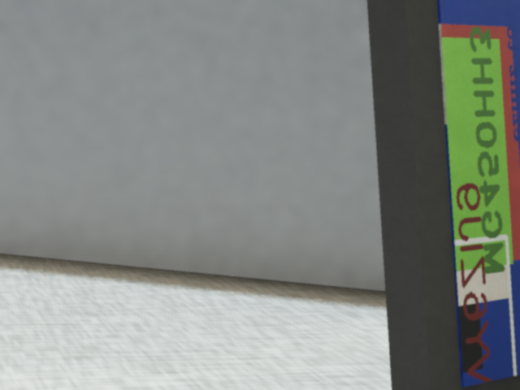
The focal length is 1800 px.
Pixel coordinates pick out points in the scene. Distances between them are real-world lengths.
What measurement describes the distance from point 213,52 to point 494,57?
300 mm

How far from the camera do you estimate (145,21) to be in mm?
626

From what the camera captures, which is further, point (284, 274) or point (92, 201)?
point (92, 201)

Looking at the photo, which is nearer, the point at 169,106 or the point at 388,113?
the point at 388,113

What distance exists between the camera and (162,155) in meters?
0.624

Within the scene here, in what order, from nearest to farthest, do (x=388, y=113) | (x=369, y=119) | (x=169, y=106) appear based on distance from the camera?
1. (x=388, y=113)
2. (x=369, y=119)
3. (x=169, y=106)

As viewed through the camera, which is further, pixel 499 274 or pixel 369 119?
pixel 369 119

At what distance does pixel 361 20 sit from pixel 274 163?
58 millimetres

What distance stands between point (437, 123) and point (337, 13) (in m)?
0.281

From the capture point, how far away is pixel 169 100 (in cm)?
62.1

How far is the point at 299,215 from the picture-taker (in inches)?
23.35

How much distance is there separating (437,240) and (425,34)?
0.035 metres

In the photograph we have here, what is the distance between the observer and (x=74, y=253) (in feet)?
2.132

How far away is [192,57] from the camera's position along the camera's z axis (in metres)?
0.615

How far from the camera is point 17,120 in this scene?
2.172 feet

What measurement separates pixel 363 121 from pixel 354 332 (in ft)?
0.325

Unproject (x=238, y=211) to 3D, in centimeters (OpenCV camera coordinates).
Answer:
(-0.7, 0.6, 60.7)

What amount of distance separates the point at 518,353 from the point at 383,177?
4.2 centimetres

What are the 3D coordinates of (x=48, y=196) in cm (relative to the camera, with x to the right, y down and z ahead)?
(-7.7, 0.0, 65.5)

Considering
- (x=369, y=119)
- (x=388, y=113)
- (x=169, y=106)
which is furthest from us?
(x=169, y=106)

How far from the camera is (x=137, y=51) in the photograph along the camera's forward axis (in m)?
0.628

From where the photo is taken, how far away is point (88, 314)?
20.83 inches

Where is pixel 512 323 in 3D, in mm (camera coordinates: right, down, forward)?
(44, 23, 316)
